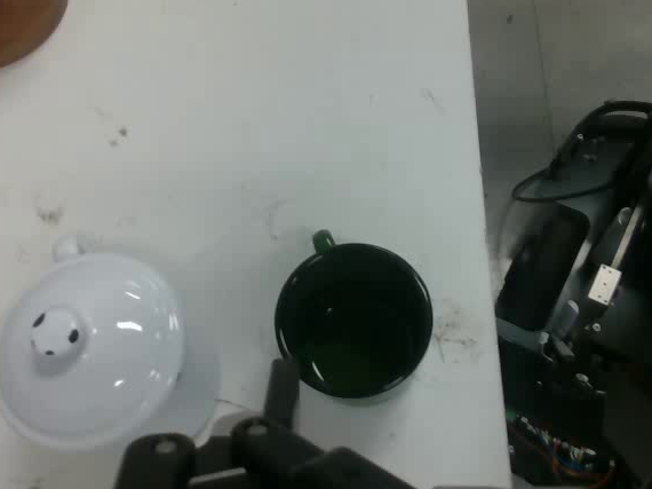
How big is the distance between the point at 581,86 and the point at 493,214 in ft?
0.928

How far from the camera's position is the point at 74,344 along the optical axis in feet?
1.204

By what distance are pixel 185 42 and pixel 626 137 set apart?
646 mm

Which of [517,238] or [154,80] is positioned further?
[517,238]

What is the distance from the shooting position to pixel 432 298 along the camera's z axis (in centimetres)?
48.1

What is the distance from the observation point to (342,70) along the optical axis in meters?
0.554

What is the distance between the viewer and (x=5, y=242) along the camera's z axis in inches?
20.75

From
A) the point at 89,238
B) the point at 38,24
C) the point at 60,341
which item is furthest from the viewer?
the point at 38,24

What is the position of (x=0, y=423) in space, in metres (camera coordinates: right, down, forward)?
(-0.221, 0.122, 0.477)

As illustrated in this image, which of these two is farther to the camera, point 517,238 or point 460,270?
point 517,238

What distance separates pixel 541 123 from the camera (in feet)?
3.804

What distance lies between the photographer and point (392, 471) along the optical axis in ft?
1.435

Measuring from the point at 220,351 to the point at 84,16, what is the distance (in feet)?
1.058

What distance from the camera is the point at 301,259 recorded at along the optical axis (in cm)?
50.1

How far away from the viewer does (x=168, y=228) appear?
51.8cm

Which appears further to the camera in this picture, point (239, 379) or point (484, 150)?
point (484, 150)

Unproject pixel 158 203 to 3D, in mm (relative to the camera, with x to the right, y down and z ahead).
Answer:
(-127, -31, 527)

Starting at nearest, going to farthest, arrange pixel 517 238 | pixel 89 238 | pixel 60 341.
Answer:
1. pixel 60 341
2. pixel 89 238
3. pixel 517 238

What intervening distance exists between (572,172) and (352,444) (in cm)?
67.5

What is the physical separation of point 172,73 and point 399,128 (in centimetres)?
19.2

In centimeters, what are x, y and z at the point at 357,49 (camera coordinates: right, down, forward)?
(2.5, -15.7, 55.9)

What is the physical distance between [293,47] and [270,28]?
0.028m

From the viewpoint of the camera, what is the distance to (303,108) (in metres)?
0.544
